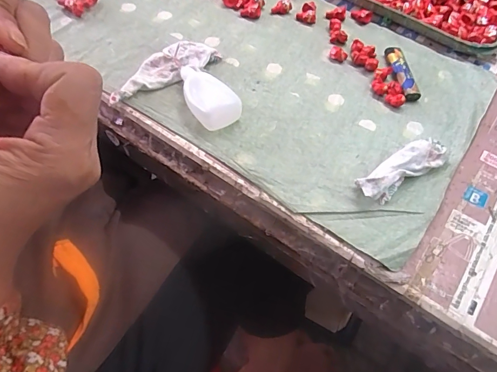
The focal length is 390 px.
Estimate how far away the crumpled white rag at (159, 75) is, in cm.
42.4
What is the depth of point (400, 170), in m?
0.341
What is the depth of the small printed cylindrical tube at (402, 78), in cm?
44.2
